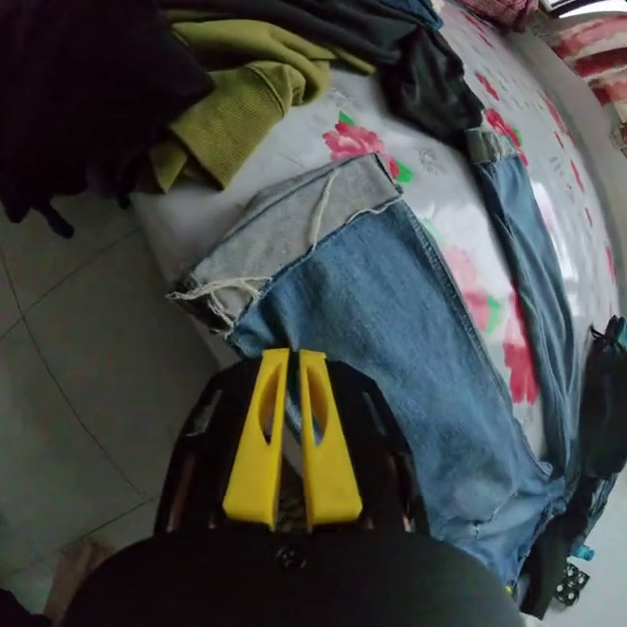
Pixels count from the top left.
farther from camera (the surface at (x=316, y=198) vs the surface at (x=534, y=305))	the surface at (x=534, y=305)
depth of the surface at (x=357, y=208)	8.1 inches
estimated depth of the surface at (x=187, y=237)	7.5 inches
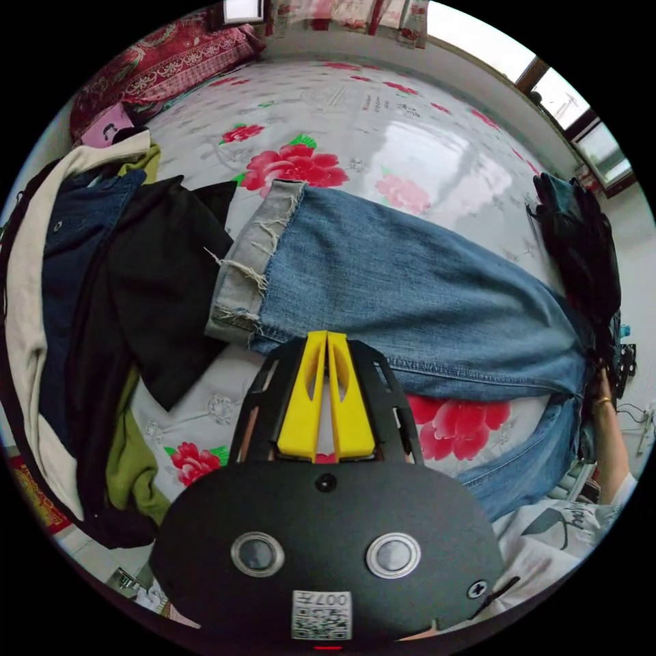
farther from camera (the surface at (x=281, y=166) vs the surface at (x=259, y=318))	the surface at (x=281, y=166)
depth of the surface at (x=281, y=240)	7.7 inches
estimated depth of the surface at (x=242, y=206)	8.4 inches
